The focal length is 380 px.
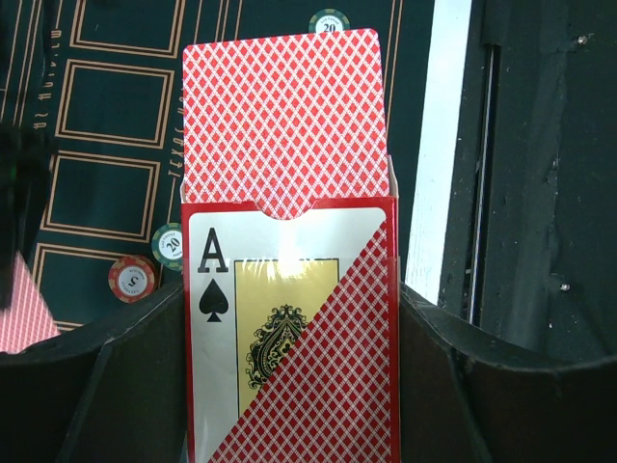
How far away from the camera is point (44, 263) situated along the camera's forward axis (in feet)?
1.180

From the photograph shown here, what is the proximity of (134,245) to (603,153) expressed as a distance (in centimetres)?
46.1

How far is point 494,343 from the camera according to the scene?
0.078 metres

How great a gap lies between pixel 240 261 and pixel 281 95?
0.053 meters

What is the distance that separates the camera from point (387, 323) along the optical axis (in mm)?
110

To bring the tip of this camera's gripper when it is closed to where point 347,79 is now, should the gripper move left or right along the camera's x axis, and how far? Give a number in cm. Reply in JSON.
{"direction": "right", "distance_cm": 1.8}

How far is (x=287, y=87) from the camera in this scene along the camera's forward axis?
0.117 metres

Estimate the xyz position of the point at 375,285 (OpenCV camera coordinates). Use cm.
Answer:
(2.0, 1.4, 11.0)

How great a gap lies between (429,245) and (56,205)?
361 mm

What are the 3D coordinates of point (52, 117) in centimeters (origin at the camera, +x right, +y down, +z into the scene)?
(-24.9, -11.6, 36.8)

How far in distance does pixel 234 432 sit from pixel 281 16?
39.7 centimetres

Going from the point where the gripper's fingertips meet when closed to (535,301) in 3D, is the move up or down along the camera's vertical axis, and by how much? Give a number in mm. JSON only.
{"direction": "down", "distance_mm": 45}

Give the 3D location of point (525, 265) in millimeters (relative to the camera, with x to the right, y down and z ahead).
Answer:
(209, 29, 359)

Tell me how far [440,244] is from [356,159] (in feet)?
0.897

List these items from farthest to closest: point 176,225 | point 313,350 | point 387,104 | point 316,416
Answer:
1. point 387,104
2. point 176,225
3. point 313,350
4. point 316,416

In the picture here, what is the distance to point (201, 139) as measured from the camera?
11.9 cm

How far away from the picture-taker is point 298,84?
117mm

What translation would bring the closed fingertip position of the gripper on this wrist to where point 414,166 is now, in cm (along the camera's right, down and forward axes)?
(10.9, -8.4, 21.5)

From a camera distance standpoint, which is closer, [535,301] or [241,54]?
[241,54]

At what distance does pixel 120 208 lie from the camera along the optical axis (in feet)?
1.190

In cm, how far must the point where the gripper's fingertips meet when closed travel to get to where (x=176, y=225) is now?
22.6

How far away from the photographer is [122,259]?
343 mm

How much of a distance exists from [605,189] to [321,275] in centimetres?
38.3

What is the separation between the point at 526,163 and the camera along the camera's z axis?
365 mm

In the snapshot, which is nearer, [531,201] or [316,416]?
[316,416]

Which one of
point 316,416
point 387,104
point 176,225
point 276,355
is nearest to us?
point 316,416

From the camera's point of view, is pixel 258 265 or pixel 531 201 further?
pixel 531 201
